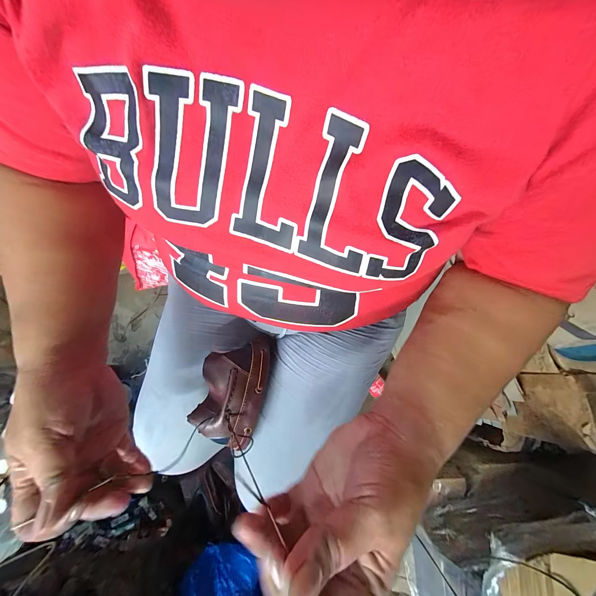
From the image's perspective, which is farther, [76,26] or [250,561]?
[250,561]

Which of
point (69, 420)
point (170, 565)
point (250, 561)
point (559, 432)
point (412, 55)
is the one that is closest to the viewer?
point (412, 55)

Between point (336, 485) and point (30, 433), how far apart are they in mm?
219

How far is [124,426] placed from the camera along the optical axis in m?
0.250

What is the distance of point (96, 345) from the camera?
233 mm

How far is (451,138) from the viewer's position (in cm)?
11.9

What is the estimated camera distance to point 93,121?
5.90 inches

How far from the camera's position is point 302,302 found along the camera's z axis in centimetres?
23.2

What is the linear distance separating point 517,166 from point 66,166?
32.2 cm

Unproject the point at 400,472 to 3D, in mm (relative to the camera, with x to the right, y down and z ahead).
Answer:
(61, 103, 148)

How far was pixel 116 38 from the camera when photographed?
11.9 cm

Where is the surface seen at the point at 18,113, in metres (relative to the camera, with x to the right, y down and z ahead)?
(-0.191, -0.126, 0.171)

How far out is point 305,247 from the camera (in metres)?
0.166

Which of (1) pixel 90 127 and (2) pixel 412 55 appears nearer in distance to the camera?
(2) pixel 412 55

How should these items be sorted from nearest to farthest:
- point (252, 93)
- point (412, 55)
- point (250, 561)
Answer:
point (412, 55), point (252, 93), point (250, 561)

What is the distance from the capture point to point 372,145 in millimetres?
134

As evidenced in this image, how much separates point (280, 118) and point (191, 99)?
0.050m

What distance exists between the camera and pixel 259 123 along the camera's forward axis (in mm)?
143

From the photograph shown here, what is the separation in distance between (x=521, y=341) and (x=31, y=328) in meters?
0.391

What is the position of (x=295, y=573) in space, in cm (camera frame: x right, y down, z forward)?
(-0.1, 13.0, 11.8)

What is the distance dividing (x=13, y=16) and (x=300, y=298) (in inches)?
8.77

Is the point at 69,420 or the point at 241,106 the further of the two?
the point at 69,420

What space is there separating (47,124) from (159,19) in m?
0.129
